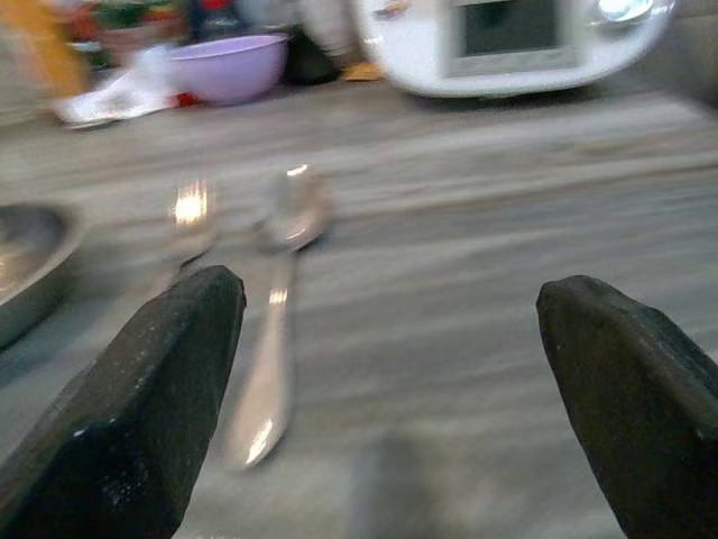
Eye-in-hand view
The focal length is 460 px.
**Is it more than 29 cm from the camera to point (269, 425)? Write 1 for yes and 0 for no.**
0

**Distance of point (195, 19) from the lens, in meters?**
Roughly 0.613 m.

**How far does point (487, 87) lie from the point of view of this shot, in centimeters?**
The camera is 39.5 cm from point (487, 87).

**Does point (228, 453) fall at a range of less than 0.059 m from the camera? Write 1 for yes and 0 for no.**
0

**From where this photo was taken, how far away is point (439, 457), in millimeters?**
I'd estimate 136 mm.

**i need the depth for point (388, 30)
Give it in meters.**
I'd estimate 0.422 m.

